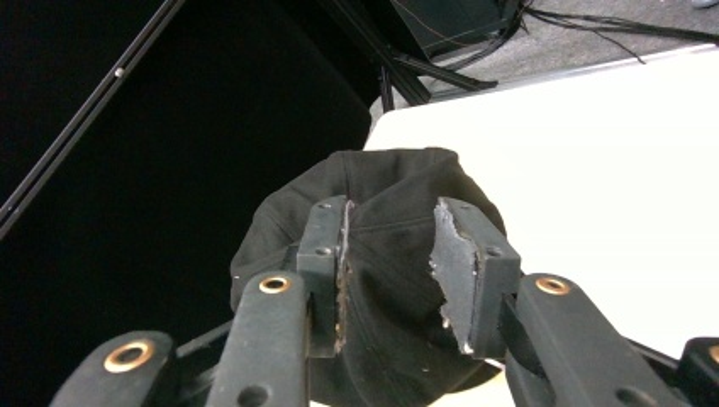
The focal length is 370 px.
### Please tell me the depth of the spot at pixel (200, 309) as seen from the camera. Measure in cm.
117.7 centimetres

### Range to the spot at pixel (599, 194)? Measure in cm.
38.3 centimetres

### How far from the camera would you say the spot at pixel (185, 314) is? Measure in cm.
114.8 centimetres

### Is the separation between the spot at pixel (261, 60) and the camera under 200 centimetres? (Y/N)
Y

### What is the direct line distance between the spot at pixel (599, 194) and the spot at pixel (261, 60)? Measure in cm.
115.6 centimetres

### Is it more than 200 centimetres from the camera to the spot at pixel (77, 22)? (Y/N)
N

